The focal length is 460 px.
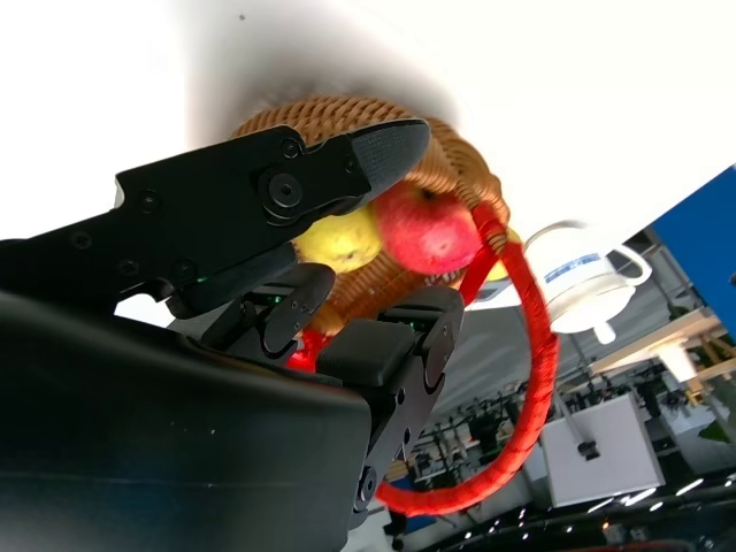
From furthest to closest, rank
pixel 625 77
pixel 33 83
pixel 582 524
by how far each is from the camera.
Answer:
pixel 582 524 > pixel 625 77 > pixel 33 83

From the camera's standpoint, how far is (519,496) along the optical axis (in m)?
4.303

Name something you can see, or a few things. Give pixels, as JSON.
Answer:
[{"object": "basket", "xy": [334, 121]}]

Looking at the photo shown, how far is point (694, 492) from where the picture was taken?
422.4 cm

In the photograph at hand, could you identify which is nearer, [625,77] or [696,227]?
[625,77]

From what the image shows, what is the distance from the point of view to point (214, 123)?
0.818ft

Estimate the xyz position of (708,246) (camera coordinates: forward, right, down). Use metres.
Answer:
(1.041, 0.784, -0.075)

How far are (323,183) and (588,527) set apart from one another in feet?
16.810

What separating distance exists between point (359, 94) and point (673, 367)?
134.9cm

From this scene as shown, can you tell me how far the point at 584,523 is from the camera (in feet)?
13.713

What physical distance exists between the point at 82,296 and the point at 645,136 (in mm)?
468

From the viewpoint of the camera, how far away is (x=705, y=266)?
104.7cm

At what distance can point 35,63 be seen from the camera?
19.3cm

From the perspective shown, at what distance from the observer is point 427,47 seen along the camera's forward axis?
0.250 meters

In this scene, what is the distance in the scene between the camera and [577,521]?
418.7 cm

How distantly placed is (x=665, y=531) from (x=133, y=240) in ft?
17.714

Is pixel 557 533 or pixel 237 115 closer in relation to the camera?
pixel 237 115

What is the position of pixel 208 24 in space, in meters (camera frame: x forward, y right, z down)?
(0.202, -0.073, -0.114)
